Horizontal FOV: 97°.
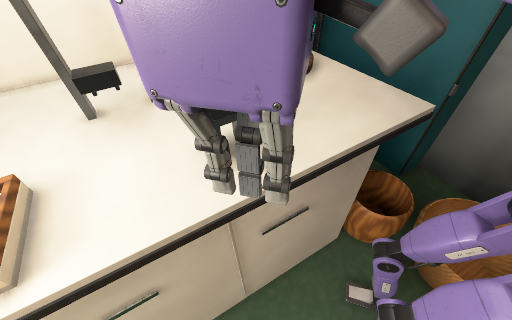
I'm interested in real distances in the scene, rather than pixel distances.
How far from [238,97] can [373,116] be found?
0.650 metres

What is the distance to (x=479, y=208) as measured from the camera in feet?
1.930

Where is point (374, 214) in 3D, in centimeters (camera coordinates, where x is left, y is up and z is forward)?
(-59.3, -27.3, 113.2)

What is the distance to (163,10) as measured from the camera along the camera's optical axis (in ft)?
0.275

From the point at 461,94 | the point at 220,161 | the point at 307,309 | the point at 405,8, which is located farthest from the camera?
the point at 461,94

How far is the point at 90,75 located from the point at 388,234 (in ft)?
4.607

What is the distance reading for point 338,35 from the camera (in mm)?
1673

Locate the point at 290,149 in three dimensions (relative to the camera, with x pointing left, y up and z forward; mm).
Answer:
(-24, 7, 156)

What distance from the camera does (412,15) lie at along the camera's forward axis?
0.262 feet

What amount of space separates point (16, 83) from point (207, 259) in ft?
3.170

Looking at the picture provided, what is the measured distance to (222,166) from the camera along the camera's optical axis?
196 millimetres

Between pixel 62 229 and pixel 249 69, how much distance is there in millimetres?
519

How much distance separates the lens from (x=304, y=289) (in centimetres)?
117.0

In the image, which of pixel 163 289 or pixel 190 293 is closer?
pixel 163 289

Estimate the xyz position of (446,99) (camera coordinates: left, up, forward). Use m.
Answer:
(-1.023, 0.325, 1.215)

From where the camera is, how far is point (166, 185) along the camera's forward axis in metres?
0.492

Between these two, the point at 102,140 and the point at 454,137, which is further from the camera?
the point at 454,137

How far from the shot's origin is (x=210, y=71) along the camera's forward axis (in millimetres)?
96

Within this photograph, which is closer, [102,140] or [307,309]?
[102,140]

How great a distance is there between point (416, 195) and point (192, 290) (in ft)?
5.077

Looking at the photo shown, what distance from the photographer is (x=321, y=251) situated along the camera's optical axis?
1307mm

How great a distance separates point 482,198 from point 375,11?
6.554 feet

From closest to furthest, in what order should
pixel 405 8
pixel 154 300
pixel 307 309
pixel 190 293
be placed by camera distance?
pixel 405 8 < pixel 154 300 < pixel 190 293 < pixel 307 309
